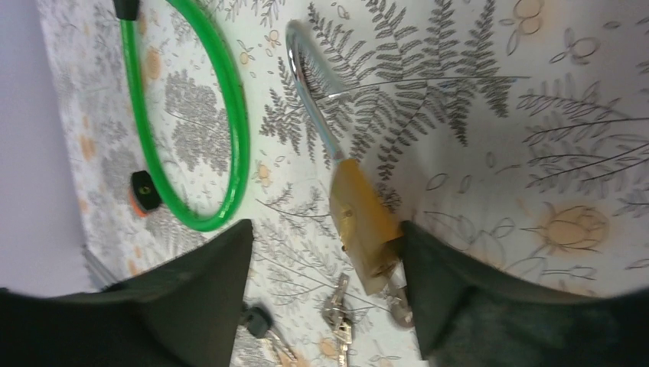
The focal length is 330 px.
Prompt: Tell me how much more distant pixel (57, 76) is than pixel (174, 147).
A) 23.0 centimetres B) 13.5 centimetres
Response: A

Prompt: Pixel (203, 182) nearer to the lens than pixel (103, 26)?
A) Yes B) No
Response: A

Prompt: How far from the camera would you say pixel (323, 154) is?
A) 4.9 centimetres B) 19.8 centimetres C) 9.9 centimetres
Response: B

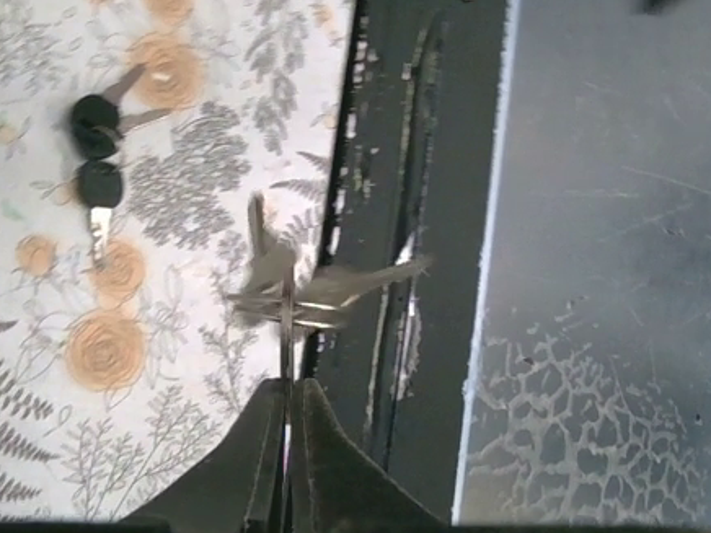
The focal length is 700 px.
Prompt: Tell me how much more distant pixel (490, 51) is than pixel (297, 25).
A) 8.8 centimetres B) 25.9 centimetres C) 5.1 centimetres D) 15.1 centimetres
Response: A

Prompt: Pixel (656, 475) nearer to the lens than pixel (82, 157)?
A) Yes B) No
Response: B

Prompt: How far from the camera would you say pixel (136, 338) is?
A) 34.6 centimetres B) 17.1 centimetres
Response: A

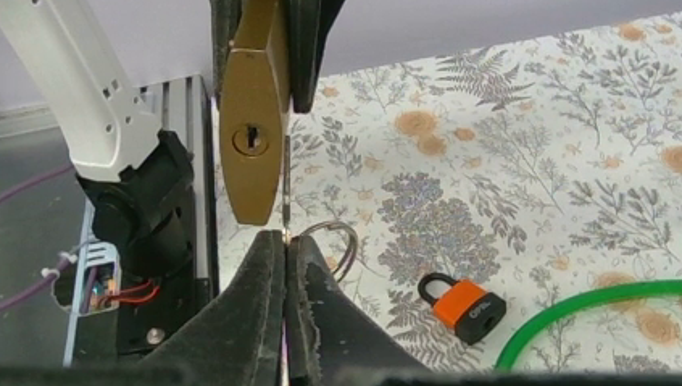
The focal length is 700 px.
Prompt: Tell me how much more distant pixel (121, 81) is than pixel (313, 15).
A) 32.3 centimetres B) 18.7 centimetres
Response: A

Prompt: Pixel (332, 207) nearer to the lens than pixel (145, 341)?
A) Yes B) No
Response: B

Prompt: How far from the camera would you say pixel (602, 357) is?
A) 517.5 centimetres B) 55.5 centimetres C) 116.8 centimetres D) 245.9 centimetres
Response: B

